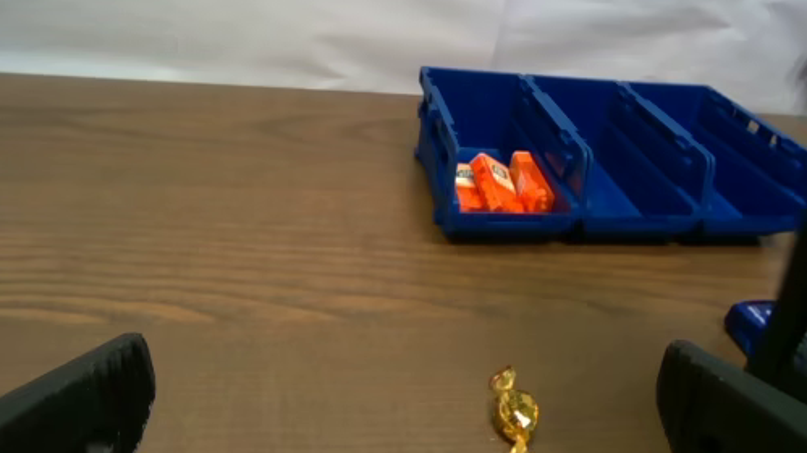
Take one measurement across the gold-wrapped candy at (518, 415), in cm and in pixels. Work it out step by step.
Actual size ≈ 2.2 cm
Endpoints: (493, 418), (537, 414)
Size in the image = √((537 - 493)² + (418 - 414)²) = 44 px
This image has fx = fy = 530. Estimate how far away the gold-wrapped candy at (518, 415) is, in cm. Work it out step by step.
Distance = focal length · actual size / size in the image = 530 · 2.2 / 44 = 26.5 cm
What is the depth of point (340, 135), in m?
0.52
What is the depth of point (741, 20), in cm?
63.3
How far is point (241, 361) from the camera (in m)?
0.28
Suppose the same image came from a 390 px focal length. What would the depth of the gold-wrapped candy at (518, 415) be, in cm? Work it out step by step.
Distance = focal length · actual size / size in the image = 390 · 2.2 / 44 = 19.5 cm
